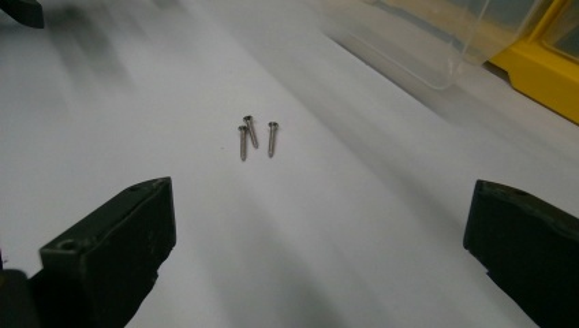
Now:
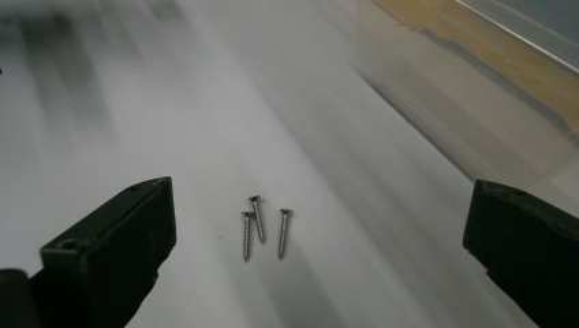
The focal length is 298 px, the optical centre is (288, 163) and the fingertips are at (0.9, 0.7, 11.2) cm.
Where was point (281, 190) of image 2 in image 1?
[268, 111]
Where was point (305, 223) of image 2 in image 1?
[289, 134]
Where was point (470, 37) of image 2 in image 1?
[411, 1]
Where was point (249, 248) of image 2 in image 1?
[245, 151]
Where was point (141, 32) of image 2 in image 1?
[145, 17]
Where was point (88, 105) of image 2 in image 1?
[106, 66]
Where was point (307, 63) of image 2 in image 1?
[286, 30]
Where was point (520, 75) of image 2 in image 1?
[449, 23]
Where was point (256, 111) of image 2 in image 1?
[245, 63]
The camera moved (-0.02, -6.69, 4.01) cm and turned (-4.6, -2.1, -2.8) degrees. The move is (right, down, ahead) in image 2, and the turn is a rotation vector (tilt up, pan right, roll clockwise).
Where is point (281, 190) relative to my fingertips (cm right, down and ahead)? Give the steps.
Match in image 1: (268, 111)
Lens distortion: small
Corrected for the turn = (268, 111) rotated by (4.6, 2.1, 2.8) degrees = (282, 85)
Disparity in y = 85 - 190 = -105 px
Pixels from centre = 85 - 163 = -78 px
Depth = (focal length * move down - pixels from centre * move ahead) / disparity = (298 * (-6.69) - (-78) * 4.01) / (-105) = (-1993.62 - (-312.78)) / (-105) = -1680.84 / (-105) = 16.0 cm
Right of the camera = (x - centre x) * depth / focal length = (281 - 288) * 16.0 / 298 = -0.4 cm
Down from the camera = (y - centre y) * depth / focal length = (190 - 163) * 16.0 / 298 = 1.4 cm
Offset = (right, down, depth) - fingertips = (-0.4, 1.4, 16.0) - (0.9, 0.7, 11.2) = (-1.3, 0.7, 4.8) cm
Between the fingers? no
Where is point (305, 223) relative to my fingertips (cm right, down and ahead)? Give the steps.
Match in image 1: (289, 134)
Lens distortion: small
Corrected for the turn = (289, 134) rotated by (4.6, 2.1, 2.8) degrees = (302, 110)
Disparity in y = 110 - 223 = -113 px
Pixels from centre = 110 - 163 = -53 px
Depth = (focal length * move down - pixels from centre * move ahead) / disparity = (298 * (-6.69) - (-53) * 4.01) / (-113) = (-1993.62 - (-212.53)) / (-113) = -1781.09 / (-113) = 15.8 cm
Right of the camera = (x - centre x) * depth / focal length = (305 - 288) * 15.8 / 298 = 0.9 cm
Down from the camera = (y - centre y) * depth / focal length = (223 - 163) * 15.8 / 298 = 3.2 cm
Offset = (right, down, depth) - fingertips = (0.9, 3.2, 15.8) - (0.9, 0.7, 11.2) = (0.0, 2.5, 4.6) cm
Between the fingers? no
